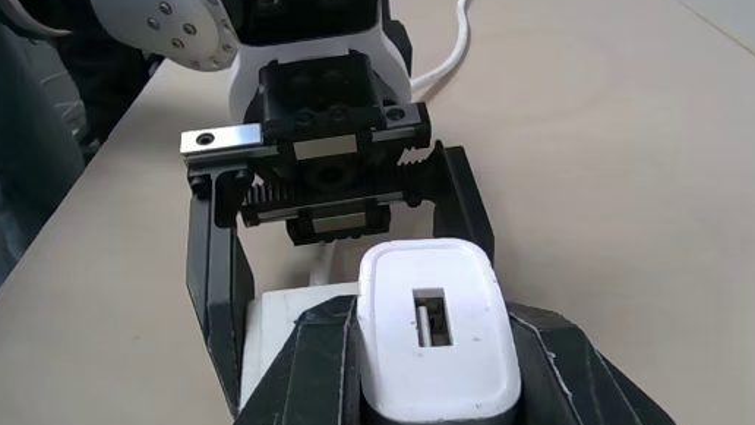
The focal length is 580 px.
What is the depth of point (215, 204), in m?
0.166
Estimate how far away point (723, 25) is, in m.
0.362
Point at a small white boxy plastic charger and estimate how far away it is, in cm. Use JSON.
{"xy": [439, 362], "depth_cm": 7.9}
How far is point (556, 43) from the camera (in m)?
0.360
